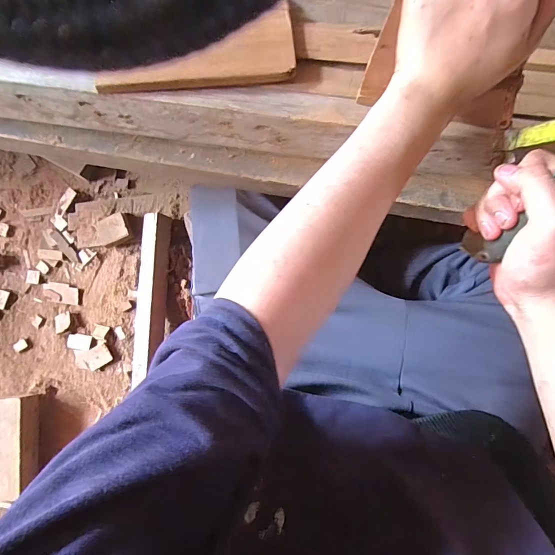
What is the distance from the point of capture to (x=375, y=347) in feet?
1.529

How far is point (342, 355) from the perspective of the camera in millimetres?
454

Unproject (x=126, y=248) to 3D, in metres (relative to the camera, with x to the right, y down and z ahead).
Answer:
(-0.298, -0.057, 0.709)

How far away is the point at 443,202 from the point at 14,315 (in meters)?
0.803

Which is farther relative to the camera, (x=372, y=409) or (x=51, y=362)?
(x=51, y=362)

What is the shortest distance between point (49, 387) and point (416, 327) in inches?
27.31

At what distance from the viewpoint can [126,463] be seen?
0.576ft

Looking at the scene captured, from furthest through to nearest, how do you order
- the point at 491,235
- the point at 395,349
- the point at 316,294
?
the point at 395,349, the point at 491,235, the point at 316,294

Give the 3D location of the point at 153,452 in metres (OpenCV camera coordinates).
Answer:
(-0.063, 0.089, 0.182)

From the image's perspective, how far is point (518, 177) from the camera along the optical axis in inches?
10.05

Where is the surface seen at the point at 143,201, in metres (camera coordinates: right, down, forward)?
(-0.267, -0.151, 0.714)

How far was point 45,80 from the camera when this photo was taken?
376 millimetres

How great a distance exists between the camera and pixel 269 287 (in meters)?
0.243

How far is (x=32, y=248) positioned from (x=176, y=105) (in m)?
0.532

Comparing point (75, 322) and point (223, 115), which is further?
point (75, 322)

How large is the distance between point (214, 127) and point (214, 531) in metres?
0.361

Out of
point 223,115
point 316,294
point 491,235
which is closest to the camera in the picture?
point 316,294

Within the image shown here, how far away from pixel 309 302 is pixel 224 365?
8.1 centimetres

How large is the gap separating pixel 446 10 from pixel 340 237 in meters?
0.176

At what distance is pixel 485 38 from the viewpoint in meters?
0.255

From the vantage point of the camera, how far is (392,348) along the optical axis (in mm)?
466

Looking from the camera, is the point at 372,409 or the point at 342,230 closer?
the point at 342,230

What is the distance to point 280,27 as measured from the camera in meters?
0.400
